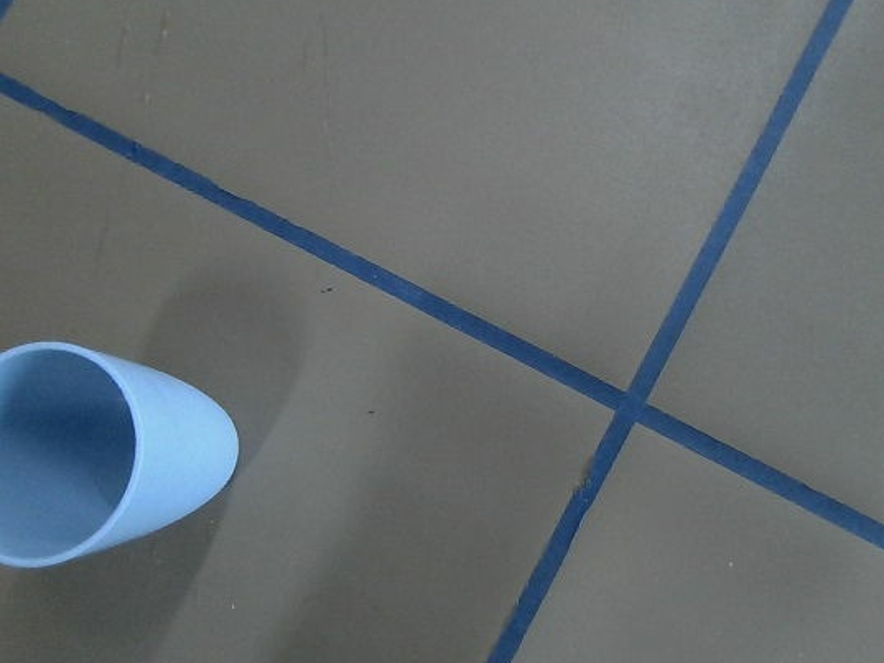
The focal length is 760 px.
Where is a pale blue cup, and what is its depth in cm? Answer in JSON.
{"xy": [116, 448], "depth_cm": 36.3}
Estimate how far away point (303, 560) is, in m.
0.359
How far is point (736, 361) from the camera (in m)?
0.357
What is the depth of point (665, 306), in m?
0.363
